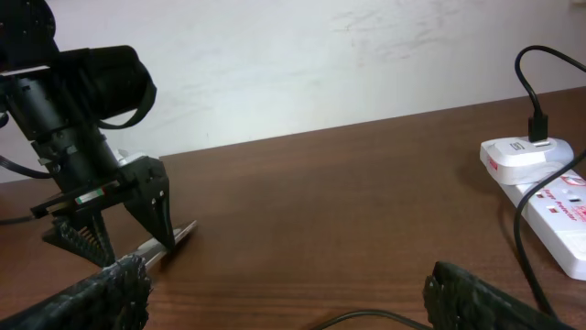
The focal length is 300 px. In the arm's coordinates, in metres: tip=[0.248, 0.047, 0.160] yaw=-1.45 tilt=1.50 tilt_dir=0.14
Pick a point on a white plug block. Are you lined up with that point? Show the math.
White plug block: pixel (519, 161)
Spot straight below the gripper: below the picture
Offset right in the picture ≈ 0.210 m
Offset up in the picture ≈ 0.202 m
Picture right, in the arm's axes = (cos(yaw), sin(yaw)) = (cos(-1.45), sin(-1.45)) = (0.121, -0.993)
Picture up, in the arm's axes = (-sin(yaw), cos(yaw)) = (0.993, 0.121)
Move = offset right × picture right + offset up × picture up = 0.210 × (0.121, -0.993) + 0.202 × (0.993, 0.121) = (0.226, -0.184) m
Target = tip + move = (0.248, 0.047) + (0.226, -0.184) = (0.474, -0.137) m
Distance to move = √(0.226² + (-0.184)²) = 0.291 m
Lined up (within 0.02 m)? 0.291 ≥ 0.02, so no
